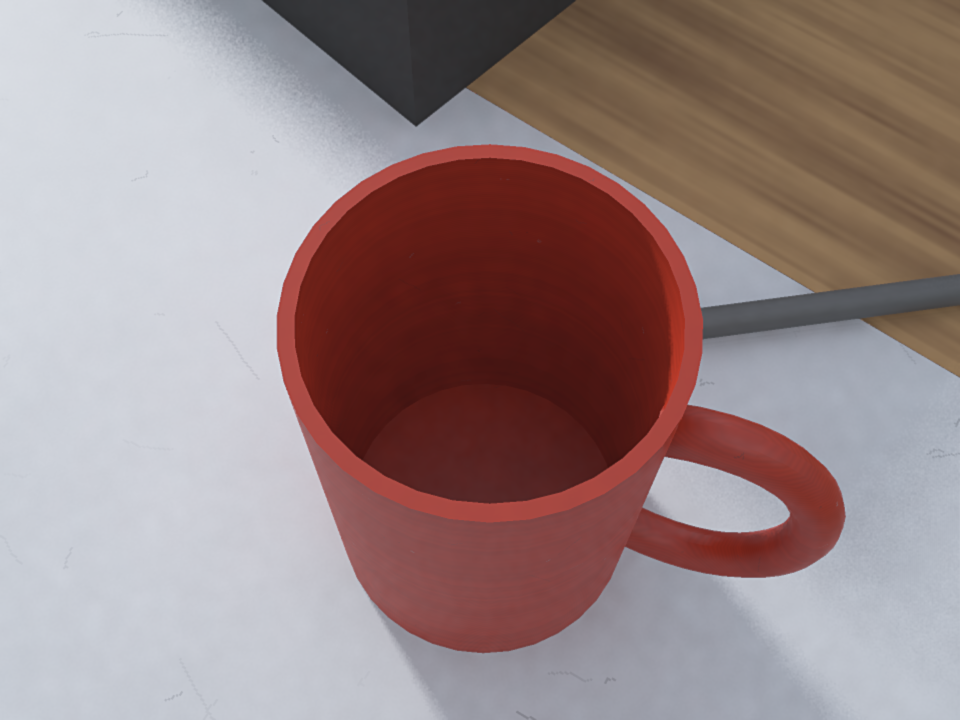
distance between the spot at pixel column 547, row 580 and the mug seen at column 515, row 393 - 0.085 m
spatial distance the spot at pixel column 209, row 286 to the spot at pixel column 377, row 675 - 0.116 m
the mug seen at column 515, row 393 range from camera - 0.283 m
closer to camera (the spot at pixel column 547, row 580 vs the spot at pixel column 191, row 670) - the spot at pixel column 547, row 580
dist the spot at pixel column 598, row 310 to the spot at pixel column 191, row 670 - 0.127 m
